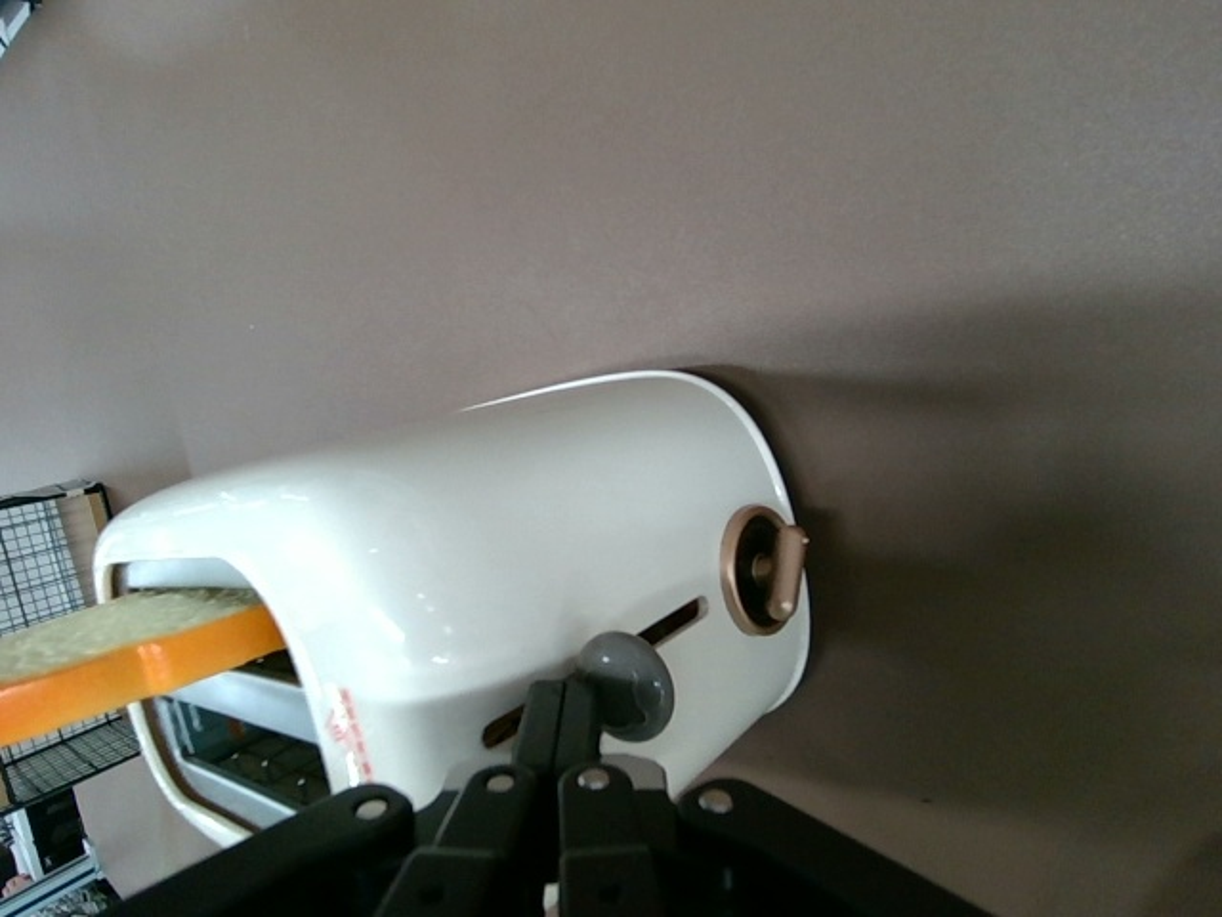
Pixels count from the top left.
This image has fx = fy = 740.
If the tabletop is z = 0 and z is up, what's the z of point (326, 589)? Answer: 160 millimeters
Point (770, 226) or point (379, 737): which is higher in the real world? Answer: Point (379, 737)
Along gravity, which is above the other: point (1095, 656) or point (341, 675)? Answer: Point (341, 675)
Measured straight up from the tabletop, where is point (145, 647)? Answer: 181 millimeters
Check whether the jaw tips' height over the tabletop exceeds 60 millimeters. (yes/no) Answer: Yes
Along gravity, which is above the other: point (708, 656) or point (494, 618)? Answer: Point (494, 618)
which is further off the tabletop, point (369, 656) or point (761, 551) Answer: Point (369, 656)
